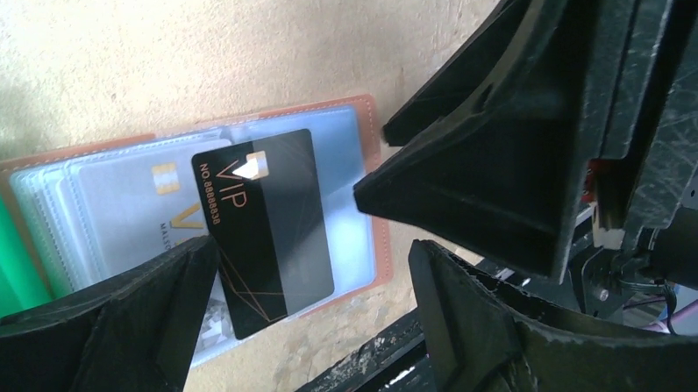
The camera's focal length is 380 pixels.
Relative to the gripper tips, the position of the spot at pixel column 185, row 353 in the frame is lower.
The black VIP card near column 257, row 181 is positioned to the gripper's left.
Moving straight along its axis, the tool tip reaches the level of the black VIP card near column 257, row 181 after 2.7 centimeters.
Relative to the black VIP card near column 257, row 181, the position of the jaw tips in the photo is lower.
